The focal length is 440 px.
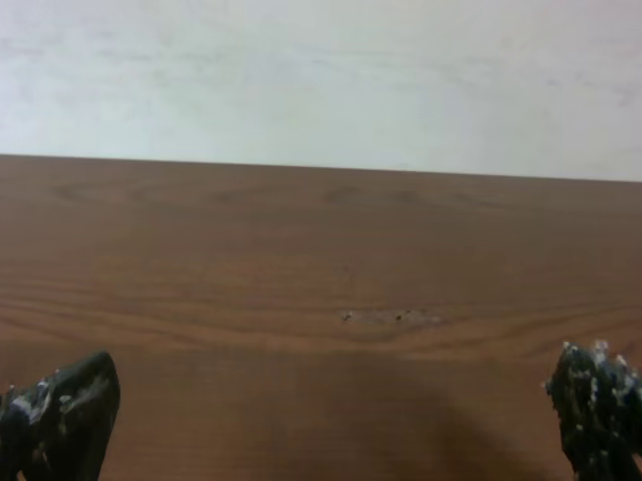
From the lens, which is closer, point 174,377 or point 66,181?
point 174,377

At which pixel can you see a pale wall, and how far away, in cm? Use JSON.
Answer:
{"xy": [331, 67], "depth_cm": 54.5}

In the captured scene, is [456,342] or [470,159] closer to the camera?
[456,342]

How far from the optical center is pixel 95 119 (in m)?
0.589

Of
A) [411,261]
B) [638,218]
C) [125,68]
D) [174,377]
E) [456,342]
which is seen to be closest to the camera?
[174,377]

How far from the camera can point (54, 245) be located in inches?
17.00

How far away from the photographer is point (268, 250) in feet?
1.429

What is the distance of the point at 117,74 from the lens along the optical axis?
0.558 m

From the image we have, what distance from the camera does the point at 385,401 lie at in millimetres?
287

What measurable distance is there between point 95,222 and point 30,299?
0.422ft

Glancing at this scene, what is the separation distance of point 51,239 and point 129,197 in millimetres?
105

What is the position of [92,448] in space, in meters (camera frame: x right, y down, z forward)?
(-0.046, 0.042, 0.087)

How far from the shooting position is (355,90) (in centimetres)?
55.8

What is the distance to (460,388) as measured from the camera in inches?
11.72

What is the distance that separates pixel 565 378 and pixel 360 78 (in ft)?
1.706

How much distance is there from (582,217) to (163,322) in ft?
1.562

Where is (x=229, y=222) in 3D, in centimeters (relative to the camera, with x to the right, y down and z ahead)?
(-10.1, -2.0, 48.0)

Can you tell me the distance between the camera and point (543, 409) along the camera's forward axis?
0.283 meters
